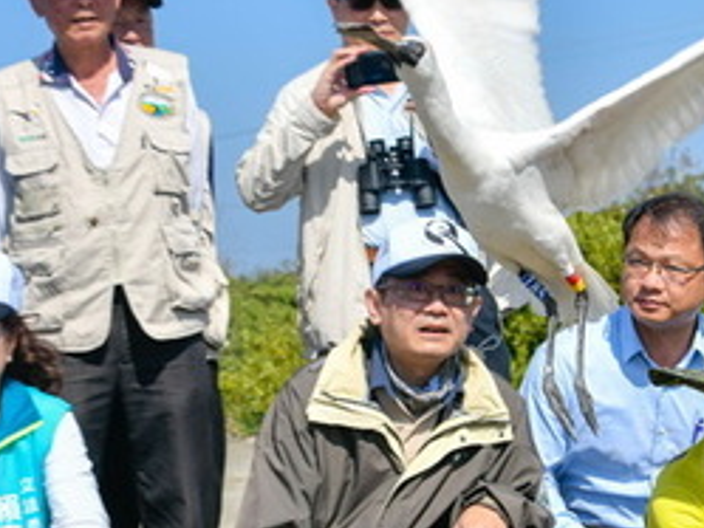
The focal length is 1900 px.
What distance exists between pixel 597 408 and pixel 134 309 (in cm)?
128

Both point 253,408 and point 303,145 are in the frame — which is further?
point 253,408

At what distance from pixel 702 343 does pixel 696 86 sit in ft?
5.74

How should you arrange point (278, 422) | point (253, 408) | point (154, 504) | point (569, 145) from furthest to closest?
point (253, 408) > point (569, 145) > point (154, 504) > point (278, 422)

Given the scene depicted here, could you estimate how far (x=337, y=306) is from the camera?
5.53m

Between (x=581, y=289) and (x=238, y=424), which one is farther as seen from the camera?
(x=238, y=424)

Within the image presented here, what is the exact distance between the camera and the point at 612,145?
641 cm

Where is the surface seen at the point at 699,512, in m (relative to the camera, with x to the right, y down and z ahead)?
(0.74, 0.53, 3.97)

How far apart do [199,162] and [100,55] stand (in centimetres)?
40

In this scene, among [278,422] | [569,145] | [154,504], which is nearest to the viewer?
[278,422]

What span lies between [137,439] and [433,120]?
4.29ft

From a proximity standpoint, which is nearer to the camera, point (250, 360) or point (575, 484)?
point (575, 484)

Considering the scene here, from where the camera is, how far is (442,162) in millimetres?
5819

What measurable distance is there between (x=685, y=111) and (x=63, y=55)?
2.19 m

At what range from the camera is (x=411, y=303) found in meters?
4.41

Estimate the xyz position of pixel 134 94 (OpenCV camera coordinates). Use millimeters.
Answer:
(-591, -462, 5303)

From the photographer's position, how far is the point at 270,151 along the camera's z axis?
18.2ft

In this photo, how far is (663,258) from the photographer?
15.2 ft

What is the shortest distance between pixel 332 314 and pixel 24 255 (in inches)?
35.6

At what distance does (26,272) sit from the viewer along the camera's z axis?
5.17m

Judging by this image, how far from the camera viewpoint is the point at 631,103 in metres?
6.23

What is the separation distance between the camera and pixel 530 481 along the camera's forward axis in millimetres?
4547

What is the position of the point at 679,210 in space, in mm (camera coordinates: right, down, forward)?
(809, -134, 4661)
